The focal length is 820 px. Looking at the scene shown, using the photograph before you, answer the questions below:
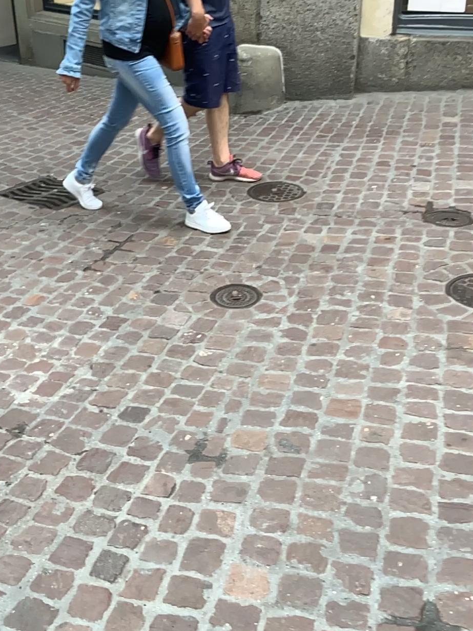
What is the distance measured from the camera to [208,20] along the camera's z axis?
3.92 m

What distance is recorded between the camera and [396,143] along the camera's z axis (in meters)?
4.76

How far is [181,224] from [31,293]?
0.91 metres

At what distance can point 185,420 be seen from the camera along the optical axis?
248 cm

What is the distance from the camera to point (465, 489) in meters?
2.16

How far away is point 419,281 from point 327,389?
32.5 inches

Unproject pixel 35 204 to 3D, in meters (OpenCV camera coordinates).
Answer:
(-1.04, -0.57, 4.19)

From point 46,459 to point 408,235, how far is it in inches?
77.0

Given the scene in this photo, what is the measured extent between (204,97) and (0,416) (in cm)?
220

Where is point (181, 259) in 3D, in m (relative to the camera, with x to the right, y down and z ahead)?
(-0.24, -0.24, 3.52)

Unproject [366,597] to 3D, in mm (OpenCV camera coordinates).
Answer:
(283, 617, 1857)

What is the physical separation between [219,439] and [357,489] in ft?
1.42

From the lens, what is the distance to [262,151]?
4.75 meters

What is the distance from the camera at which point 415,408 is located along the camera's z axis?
2473 mm

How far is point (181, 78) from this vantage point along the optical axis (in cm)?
401

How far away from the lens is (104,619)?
181 centimetres

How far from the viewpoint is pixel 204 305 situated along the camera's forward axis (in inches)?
123

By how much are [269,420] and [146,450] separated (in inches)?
14.8
